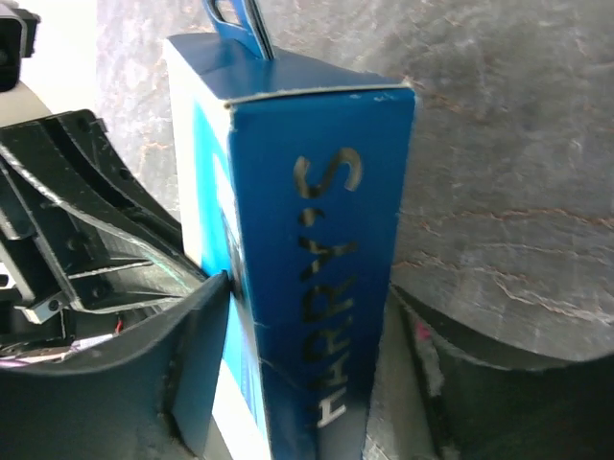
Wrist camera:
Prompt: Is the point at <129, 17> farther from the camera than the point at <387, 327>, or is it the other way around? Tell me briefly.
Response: I think the point at <129, 17>.

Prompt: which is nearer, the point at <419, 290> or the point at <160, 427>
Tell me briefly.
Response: The point at <160, 427> is closer.

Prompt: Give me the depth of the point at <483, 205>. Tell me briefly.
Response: Close to 148 millimeters.

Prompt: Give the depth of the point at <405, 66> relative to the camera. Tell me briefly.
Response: Depth: 172 millimeters.

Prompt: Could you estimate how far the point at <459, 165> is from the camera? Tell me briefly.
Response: Roughly 155 millimeters.

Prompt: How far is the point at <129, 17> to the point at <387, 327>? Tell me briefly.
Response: Somewhere around 525 millimeters.

